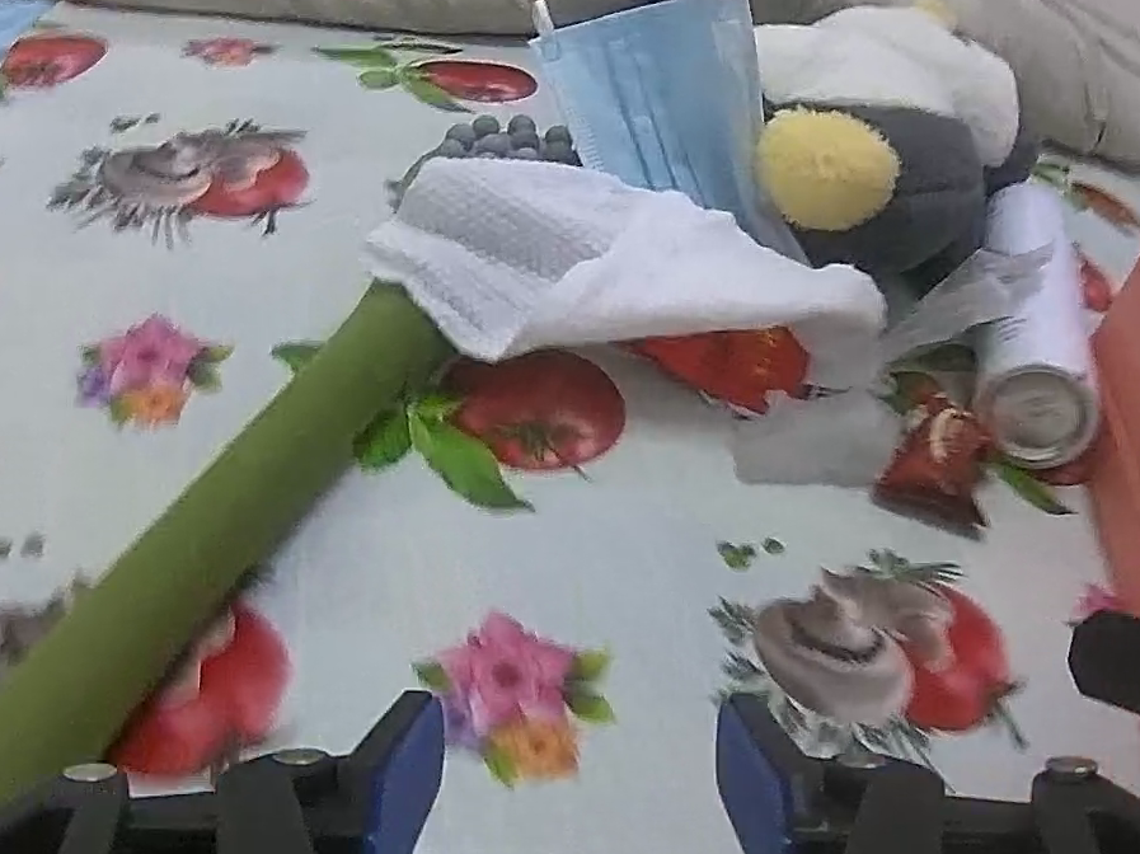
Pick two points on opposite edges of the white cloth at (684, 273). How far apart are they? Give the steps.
Physical size ≈ 19.5 cm
Opposite edges: (365, 249), (876, 289)
Size in the image = √((876 - 365)² + (289 - 249)²) = 513 px
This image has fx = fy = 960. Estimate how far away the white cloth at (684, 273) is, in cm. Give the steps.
Depth = focal length · physical size / size in the image = 960 · 19.5 / 513 = 36.5 cm
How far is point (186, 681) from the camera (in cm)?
25.2
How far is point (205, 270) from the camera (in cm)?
36.7
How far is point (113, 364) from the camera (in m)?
0.322
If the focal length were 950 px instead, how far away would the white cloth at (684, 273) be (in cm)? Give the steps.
Depth = focal length · physical size / size in the image = 950 · 19.5 / 513 = 36.1 cm
